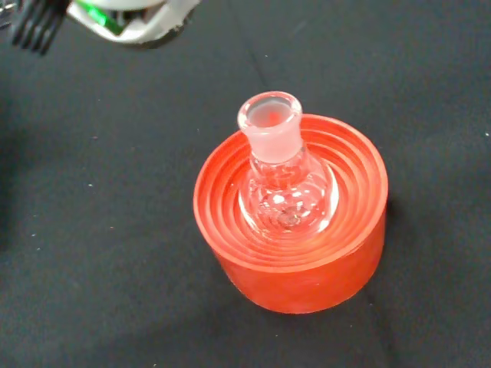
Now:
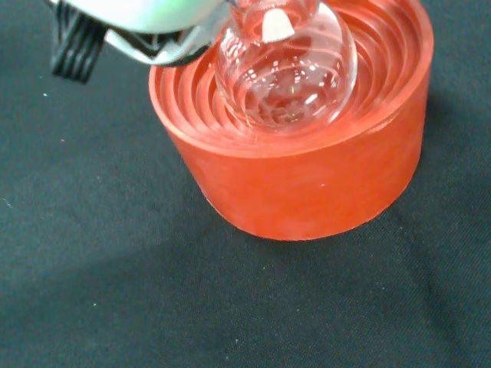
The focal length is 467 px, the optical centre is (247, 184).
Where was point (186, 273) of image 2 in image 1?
[219, 339]
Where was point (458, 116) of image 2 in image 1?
[409, 216]
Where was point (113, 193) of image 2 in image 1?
[157, 274]
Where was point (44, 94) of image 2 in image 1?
[90, 185]
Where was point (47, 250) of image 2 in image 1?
[112, 321]
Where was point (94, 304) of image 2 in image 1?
[154, 364]
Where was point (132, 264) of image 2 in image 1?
[179, 333]
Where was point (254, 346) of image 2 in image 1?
out of view
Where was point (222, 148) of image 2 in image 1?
[250, 263]
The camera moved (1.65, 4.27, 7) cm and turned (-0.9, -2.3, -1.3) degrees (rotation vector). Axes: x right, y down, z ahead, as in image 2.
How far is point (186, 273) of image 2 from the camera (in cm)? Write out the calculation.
Match in image 1: (219, 339)
Lens distortion: small
With the camera's turn undone = (219, 339) rotated by (0.9, 2.3, 1.3) degrees = (234, 330)
Shift in y = 330 - 273 = 57 px
Pixels from centre = 330 - 184 = 146 px
Depth = (focal length * move down - pixels from centre * move ahead) / shift = (467 * 4.27 - 146 * 7) / 57 = (1994.09 - 1022) / 57 = 972.09 / 57 = 17.1 cm
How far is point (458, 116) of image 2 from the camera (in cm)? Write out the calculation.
Match in image 1: (409, 216)
Lens distortion: small
With the camera's turn undone = (409, 216) rotated by (0.9, 2.3, 1.3) degrees = (429, 213)
Shift in y = 213 - 116 = 97 px
Pixels from centre = 213 - 184 = 29 px
Depth = (focal length * move down - pixels from centre * move ahead) / shift = (467 * 4.27 - 29 * 7) / 97 = (1994.09 - 203) / 97 = 1791.09 / 97 = 18.5 cm
